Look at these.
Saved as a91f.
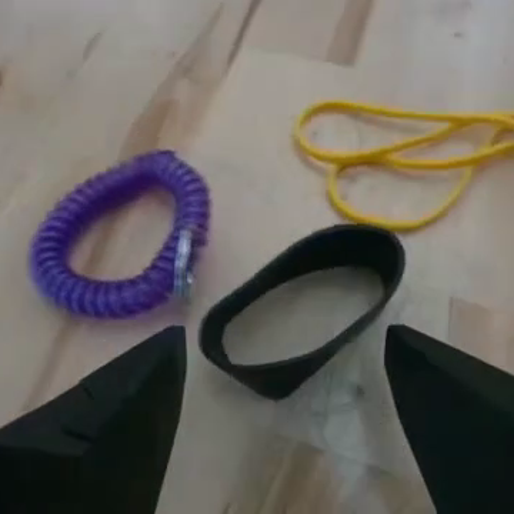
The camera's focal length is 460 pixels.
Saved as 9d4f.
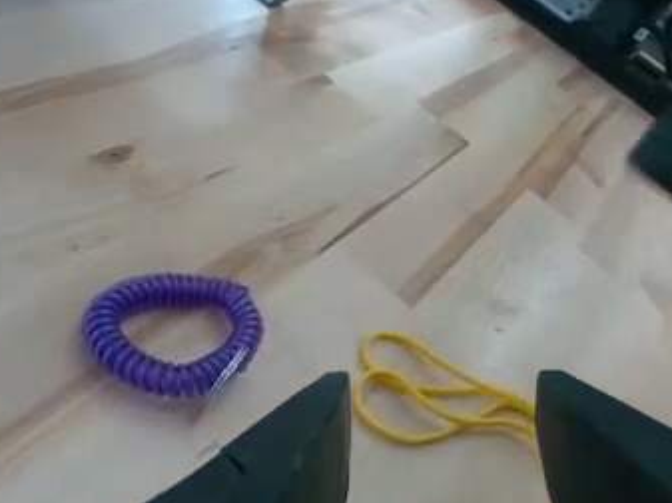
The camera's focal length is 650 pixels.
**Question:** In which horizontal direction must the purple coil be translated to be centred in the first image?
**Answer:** Right.

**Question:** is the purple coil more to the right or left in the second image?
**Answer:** Left.

